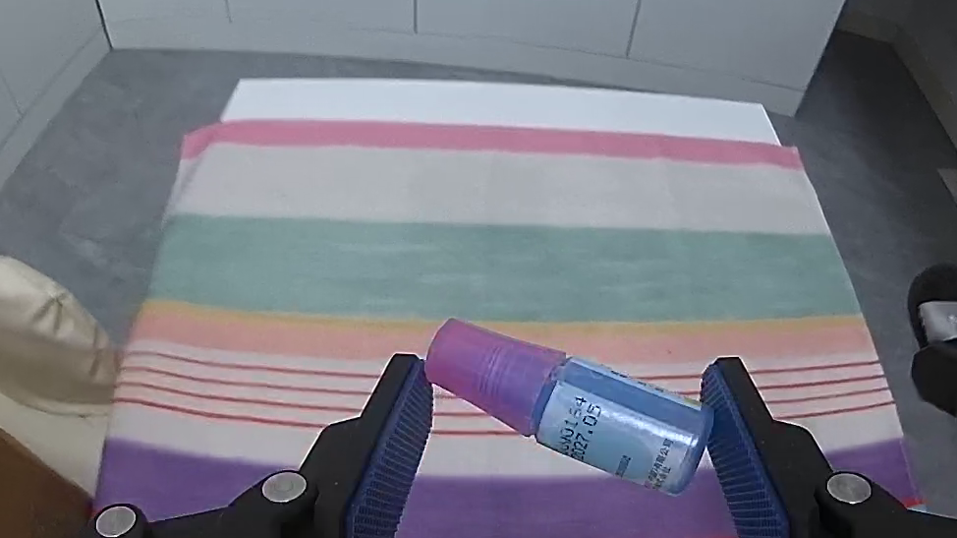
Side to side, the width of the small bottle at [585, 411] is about 0.7 inches.
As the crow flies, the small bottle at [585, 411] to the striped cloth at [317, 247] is 14.3 inches.
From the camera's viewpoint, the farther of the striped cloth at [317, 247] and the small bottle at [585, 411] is the striped cloth.
